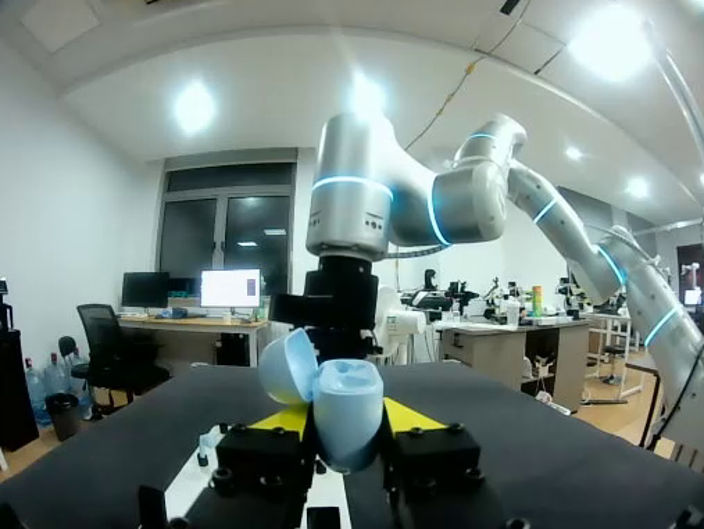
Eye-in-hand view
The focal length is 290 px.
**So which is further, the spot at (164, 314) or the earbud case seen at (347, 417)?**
the spot at (164, 314)

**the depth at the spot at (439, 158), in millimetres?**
2790 mm

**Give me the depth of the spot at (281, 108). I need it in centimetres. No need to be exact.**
213 cm

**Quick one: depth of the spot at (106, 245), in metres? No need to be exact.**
2.07 m

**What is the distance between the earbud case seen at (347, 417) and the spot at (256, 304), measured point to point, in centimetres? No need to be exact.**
235 cm

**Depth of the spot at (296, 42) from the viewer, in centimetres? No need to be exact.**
140 cm

